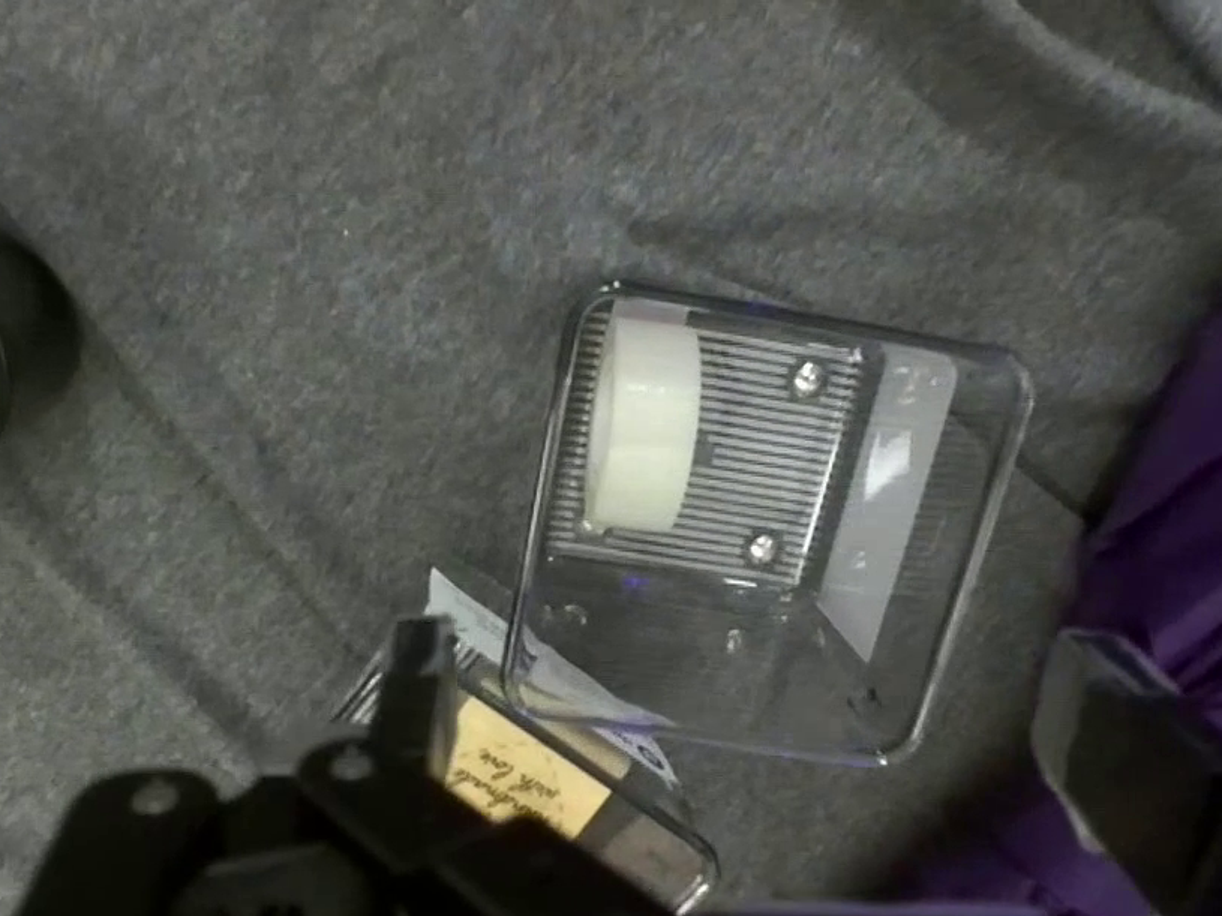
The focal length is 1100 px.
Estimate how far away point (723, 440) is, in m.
0.290
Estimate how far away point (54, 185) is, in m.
0.284
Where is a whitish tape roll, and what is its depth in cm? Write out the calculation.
Location: (643, 437)
Edge pixels: (633, 527), (655, 323)
Size in pixels = √((655 − 633)² + (527 − 323)²) = 205 px
Actual size ≈ 5.0 cm
Depth = focal length × actual size ÷ size in pixels = 1100 × 5.0 ÷ 205 = 26.8 cm
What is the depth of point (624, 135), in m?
0.280
